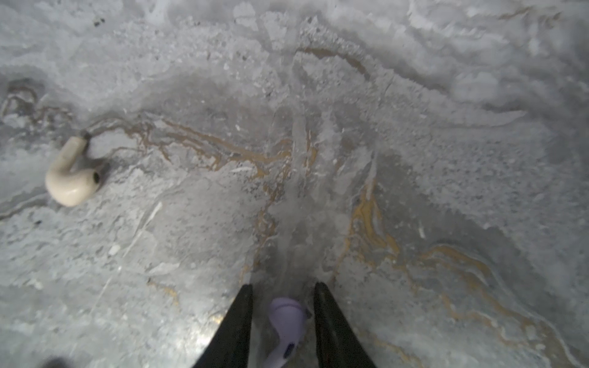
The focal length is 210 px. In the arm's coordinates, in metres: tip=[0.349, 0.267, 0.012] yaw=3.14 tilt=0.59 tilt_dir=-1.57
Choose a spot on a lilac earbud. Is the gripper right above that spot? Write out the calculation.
Lilac earbud: at (289, 315)
Going straight down, the gripper lands at: (286, 296)
Gap right in the image ≈ 0.001 m
Gap up in the image ≈ -0.006 m
Image right, in the arm's axes = (cos(yaw), sin(yaw)) = (cos(3.14), sin(3.14)) = (-1.000, 0.002)
Image up, in the arm's axes = (-sin(yaw), cos(yaw)) = (-0.002, -1.000)
Move = gap right × image right + gap up × image up = 0.001 × (-1.000, 0.002) + (-0.006) × (-0.002, -1.000) = (-0.001, 0.006) m
Goal = tip + move = (0.349, 0.267) + (-0.001, 0.006) = (0.348, 0.273) m
Distance to move = √((-0.001)² + 0.006²) = 0.006 m
Lined up (within 0.02 m)? 0.006 < 0.02, so yes
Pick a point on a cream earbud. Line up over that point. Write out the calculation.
Cream earbud: at (70, 187)
Going straight down, the gripper lands at: (286, 296)
Gap right in the image ≈ -0.097 m
Gap up in the image ≈ 0.047 m
Image right, in the arm's axes = (cos(yaw), sin(yaw)) = (cos(3.14), sin(3.14)) = (-1.000, 0.002)
Image up, in the arm's axes = (-sin(yaw), cos(yaw)) = (-0.002, -1.000)
Move = gap right × image right + gap up × image up = -0.097 × (-1.000, 0.002) + 0.047 × (-0.002, -1.000) = (0.097, -0.047) m
Goal = tip + move = (0.349, 0.267) + (0.097, -0.047) = (0.446, 0.220) m
Distance to move = √(0.097² + (-0.047)²) = 0.108 m
Already lined up (within 0.02 m)? 0.108 ≥ 0.02, so no
